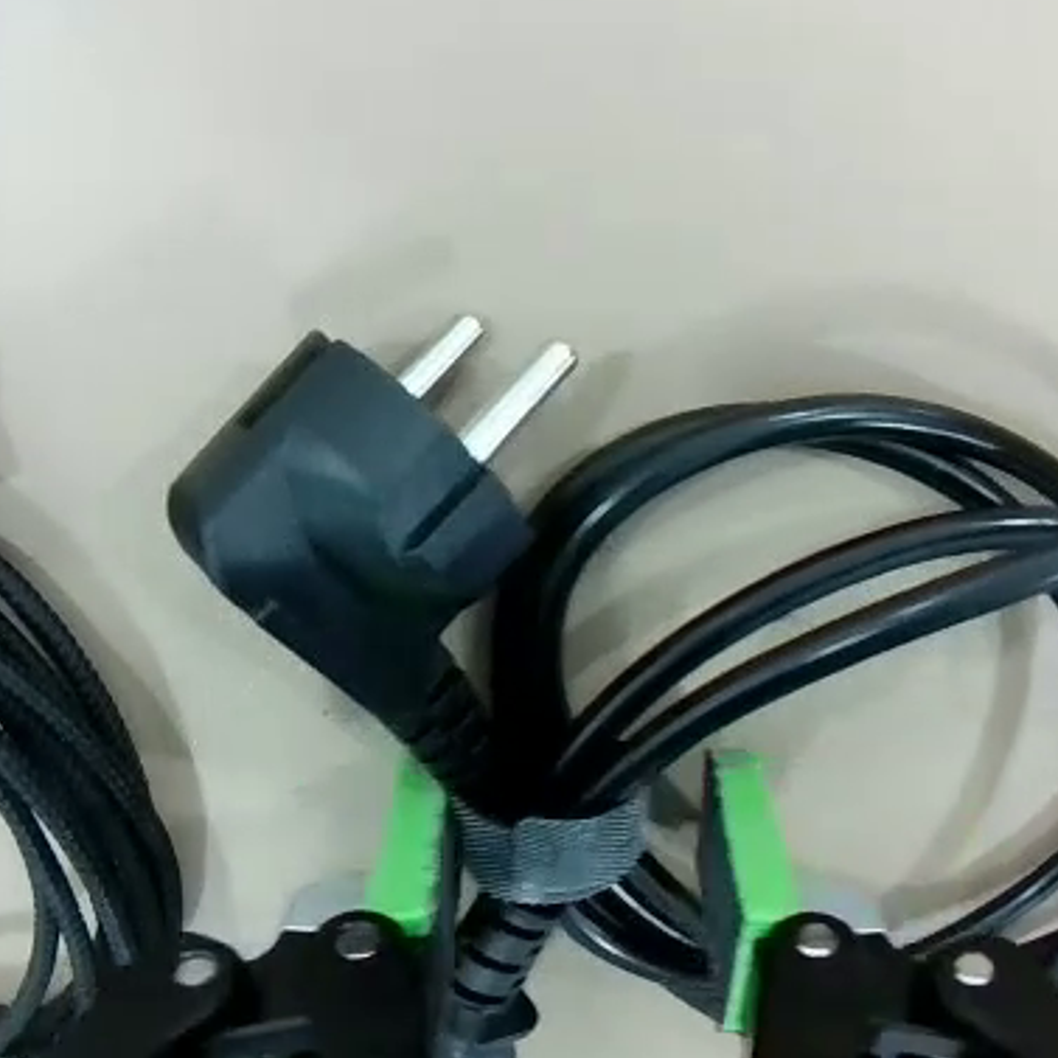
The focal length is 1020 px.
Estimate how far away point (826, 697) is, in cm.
15.5
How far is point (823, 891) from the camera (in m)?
0.167
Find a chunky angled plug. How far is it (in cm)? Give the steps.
Pixel: (332, 526)
Endpoints: (172, 491), (503, 567)
Size in pixels = √((503 - 172)² + (567 - 491)²) = 340 px
Real size ≈ 4.0 cm
Distance from the camera = focal length · real size / size in pixels = 1020 · 4.0 / 340 = 12.0 cm
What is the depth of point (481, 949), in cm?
14.1
